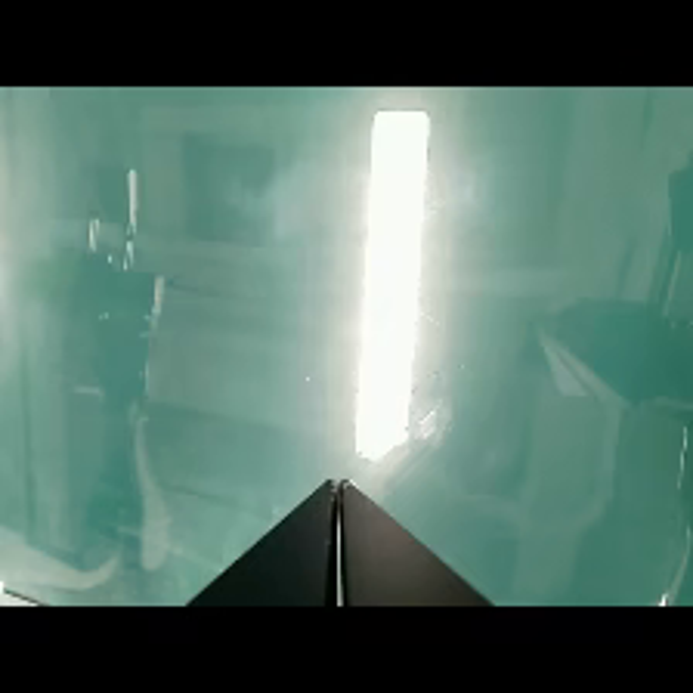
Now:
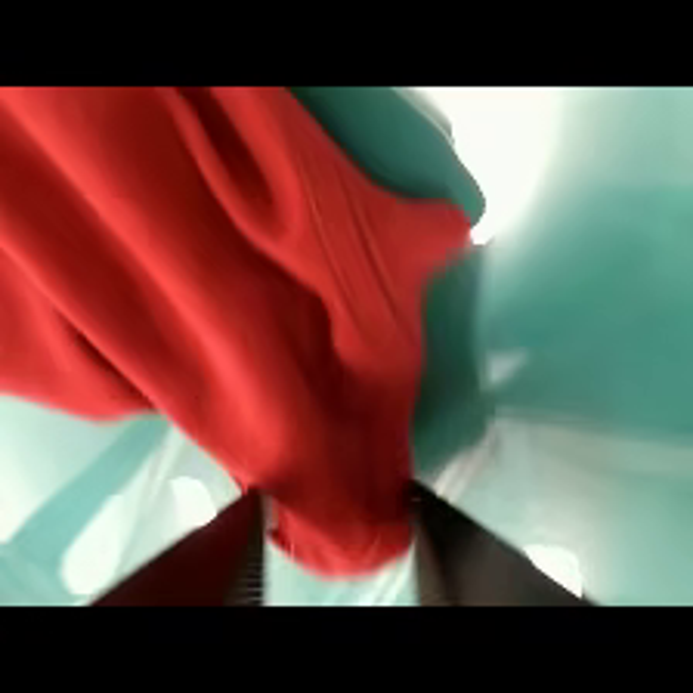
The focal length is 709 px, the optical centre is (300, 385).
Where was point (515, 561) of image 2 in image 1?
on the gripper
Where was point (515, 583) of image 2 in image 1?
on the gripper
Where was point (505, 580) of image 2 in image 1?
on the gripper
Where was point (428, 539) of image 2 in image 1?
on the gripper
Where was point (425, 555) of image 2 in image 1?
on the gripper
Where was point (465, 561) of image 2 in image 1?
on the gripper
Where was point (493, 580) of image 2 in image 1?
on the gripper
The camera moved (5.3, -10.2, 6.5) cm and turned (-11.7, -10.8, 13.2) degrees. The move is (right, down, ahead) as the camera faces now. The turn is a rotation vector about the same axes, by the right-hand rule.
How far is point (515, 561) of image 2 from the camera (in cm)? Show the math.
Match in image 1: it moves with the camera, so can't triangulate
Depth ≈ 11.9 cm
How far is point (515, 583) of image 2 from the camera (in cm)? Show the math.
Match in image 1: it moves with the camera, so can't triangulate
Depth ≈ 11.1 cm
